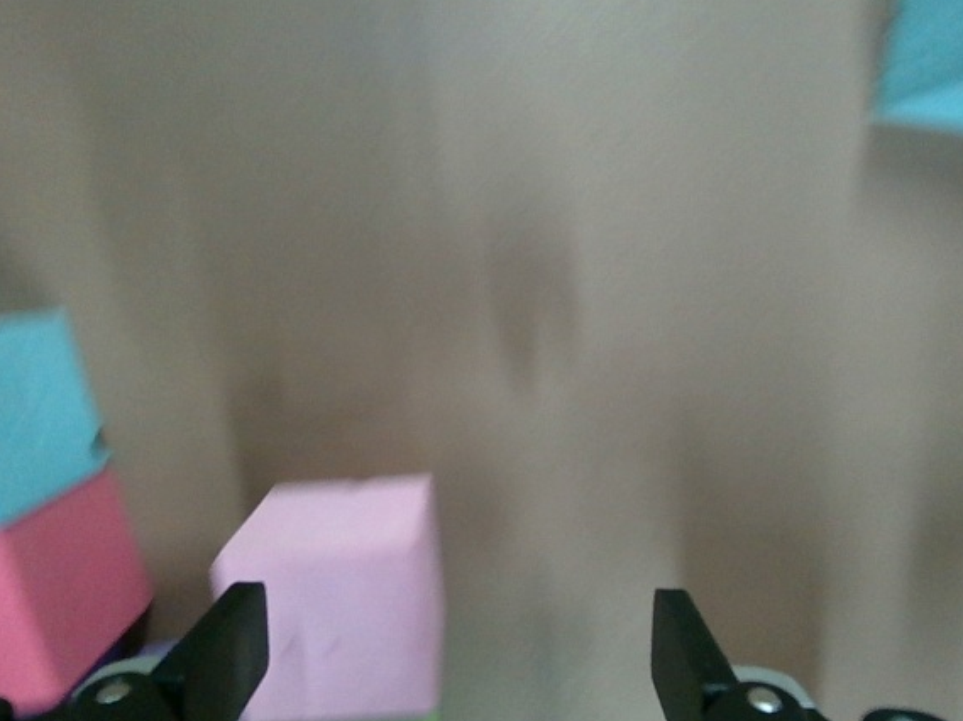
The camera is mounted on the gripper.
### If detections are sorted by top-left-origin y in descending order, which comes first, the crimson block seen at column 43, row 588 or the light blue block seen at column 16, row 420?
The crimson block

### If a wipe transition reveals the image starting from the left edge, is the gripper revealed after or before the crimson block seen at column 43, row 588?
After

